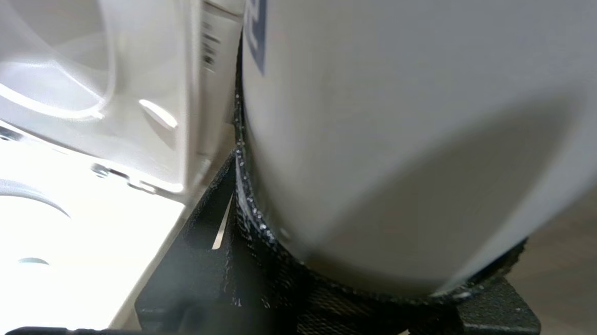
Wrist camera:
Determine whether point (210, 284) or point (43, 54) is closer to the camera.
Point (210, 284).

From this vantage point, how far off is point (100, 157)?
45.6 cm.

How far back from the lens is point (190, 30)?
29.1 cm.

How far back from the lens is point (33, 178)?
45.4 cm.

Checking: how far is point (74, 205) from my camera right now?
45.6 cm.

